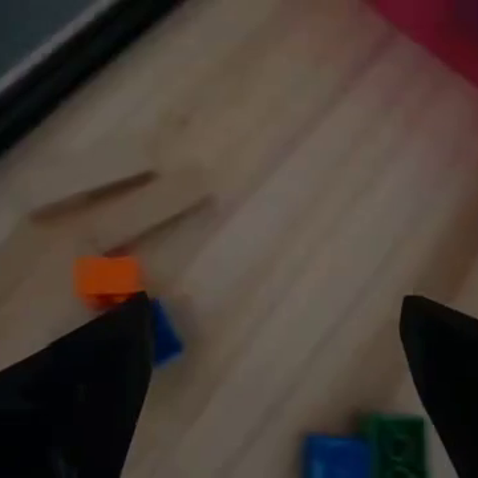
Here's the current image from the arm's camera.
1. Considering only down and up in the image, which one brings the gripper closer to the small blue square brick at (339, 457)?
down
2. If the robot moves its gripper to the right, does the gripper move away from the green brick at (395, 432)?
no
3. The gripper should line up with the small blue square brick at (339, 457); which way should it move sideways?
right
